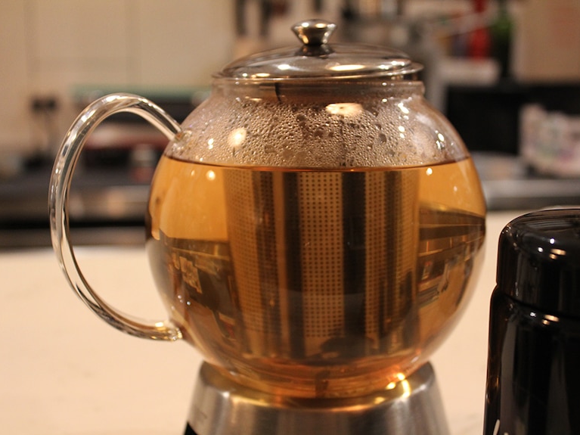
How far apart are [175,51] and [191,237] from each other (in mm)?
2165

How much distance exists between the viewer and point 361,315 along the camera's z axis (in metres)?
0.38

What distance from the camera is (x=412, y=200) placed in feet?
1.27

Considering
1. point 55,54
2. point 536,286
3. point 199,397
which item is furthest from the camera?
point 55,54

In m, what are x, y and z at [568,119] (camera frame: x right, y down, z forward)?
(0.83, -0.29, 1.96)

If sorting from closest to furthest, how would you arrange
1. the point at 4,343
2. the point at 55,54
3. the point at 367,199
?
the point at 367,199, the point at 4,343, the point at 55,54

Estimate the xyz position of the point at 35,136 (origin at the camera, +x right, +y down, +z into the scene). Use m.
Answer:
(-0.93, -0.30, 2.44)

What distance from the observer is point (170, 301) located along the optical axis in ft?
1.43

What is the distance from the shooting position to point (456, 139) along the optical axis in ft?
1.49

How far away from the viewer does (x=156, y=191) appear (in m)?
0.45

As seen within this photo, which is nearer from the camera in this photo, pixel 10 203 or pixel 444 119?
pixel 444 119

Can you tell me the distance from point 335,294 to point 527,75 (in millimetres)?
2567

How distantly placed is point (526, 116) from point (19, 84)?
1.76 meters

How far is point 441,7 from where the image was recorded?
257 centimetres

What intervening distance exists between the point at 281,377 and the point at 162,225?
4.8 inches

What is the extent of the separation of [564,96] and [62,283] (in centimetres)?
222

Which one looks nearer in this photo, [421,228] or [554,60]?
[421,228]

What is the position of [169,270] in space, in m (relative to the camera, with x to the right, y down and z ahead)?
(-0.08, 0.03, 0.42)

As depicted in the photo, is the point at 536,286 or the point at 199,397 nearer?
the point at 536,286

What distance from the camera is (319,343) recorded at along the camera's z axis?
15.0 inches

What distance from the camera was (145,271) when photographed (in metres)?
0.89

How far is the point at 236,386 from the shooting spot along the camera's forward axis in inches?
17.0

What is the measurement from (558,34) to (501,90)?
0.44 m
